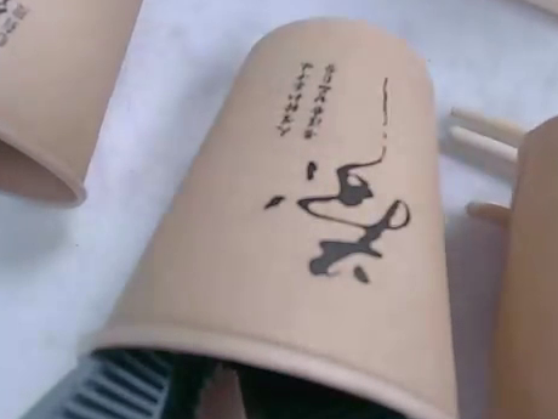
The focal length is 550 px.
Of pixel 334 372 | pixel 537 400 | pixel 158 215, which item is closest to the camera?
pixel 334 372

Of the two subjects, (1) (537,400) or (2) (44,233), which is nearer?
(1) (537,400)

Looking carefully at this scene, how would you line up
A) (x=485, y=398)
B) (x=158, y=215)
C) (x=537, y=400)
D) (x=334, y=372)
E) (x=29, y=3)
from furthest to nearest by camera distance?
(x=158, y=215), (x=485, y=398), (x=29, y=3), (x=537, y=400), (x=334, y=372)

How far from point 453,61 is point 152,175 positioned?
102 mm

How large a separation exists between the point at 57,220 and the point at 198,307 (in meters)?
0.110

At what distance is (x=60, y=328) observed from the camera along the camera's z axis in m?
0.166

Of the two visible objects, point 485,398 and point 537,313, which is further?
point 485,398

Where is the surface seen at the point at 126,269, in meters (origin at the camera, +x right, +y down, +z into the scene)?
(-0.047, 0.018, 0.168)

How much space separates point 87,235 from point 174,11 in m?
0.084

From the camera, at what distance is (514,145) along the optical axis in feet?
0.536

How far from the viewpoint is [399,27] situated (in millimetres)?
178

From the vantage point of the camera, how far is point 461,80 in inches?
6.74

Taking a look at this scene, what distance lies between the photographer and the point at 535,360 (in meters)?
0.102

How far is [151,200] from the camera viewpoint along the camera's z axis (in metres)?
0.173

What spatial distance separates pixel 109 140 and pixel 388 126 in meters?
0.102

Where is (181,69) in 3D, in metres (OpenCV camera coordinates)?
(-0.033, -0.048, 0.184)

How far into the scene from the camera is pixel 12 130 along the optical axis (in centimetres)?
11.4

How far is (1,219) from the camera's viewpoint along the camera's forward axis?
7.00 inches

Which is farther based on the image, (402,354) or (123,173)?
(123,173)

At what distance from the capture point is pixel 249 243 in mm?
91

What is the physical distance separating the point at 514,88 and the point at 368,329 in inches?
4.59

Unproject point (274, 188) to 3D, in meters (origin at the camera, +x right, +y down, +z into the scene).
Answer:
(-0.001, -0.004, 0.100)
